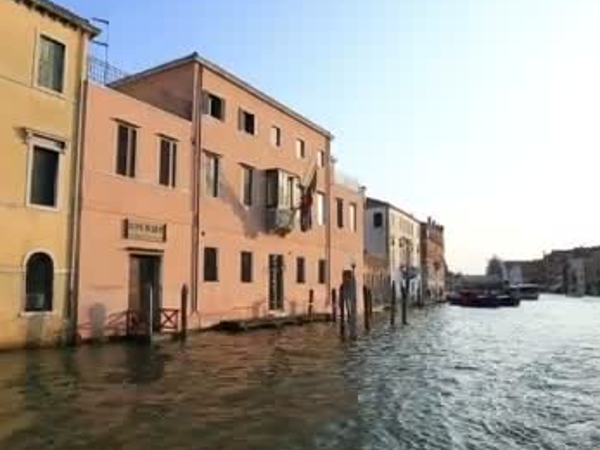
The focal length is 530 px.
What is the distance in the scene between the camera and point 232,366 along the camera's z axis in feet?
41.4

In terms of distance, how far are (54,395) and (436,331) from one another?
1941cm

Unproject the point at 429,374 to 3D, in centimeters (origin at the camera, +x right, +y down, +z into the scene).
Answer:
(305, 355, 1261)

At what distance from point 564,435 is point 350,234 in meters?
24.8

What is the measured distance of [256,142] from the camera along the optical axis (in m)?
23.6

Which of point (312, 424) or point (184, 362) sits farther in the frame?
point (184, 362)

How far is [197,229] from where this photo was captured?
64.2ft

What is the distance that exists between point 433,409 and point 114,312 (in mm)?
10739

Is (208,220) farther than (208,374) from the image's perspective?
Yes

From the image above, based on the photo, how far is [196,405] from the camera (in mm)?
8551

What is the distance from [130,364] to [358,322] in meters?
17.0

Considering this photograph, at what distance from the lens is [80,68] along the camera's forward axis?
15878 millimetres

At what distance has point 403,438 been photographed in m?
7.25

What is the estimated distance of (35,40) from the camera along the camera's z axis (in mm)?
14666

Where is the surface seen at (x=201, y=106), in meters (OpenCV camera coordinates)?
(-3.82, -4.55, 20.44)

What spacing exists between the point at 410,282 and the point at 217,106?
39.1 m

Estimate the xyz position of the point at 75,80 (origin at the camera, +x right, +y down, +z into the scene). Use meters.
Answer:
(-6.72, -4.30, 15.69)

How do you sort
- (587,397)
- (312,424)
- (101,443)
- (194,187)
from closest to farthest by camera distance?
(101,443) → (312,424) → (587,397) → (194,187)

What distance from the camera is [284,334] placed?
2054 centimetres

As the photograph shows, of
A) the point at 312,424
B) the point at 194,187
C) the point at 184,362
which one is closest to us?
the point at 312,424

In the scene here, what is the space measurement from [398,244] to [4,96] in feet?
142

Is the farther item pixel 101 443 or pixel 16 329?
pixel 16 329

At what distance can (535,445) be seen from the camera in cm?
710
